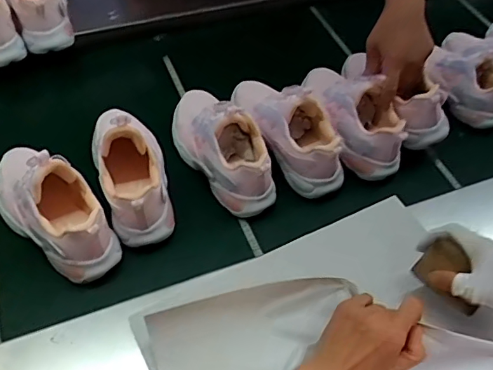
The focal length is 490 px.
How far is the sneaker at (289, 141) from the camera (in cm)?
68.2
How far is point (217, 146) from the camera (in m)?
0.623
